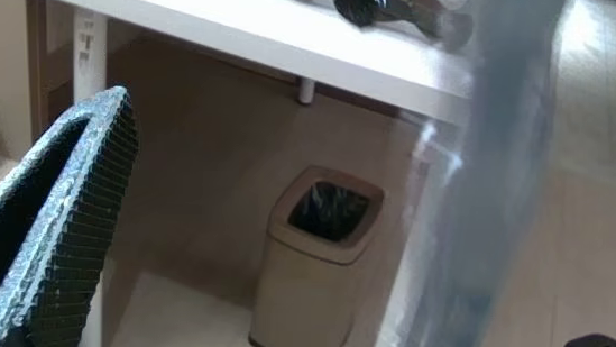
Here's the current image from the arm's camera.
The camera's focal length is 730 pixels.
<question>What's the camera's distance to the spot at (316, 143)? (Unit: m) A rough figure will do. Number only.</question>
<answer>1.90</answer>
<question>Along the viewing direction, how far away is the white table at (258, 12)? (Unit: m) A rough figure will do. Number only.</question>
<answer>0.80</answer>
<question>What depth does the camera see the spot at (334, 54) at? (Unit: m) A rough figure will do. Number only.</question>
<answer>0.75</answer>
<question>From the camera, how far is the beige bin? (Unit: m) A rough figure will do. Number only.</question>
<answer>1.18</answer>
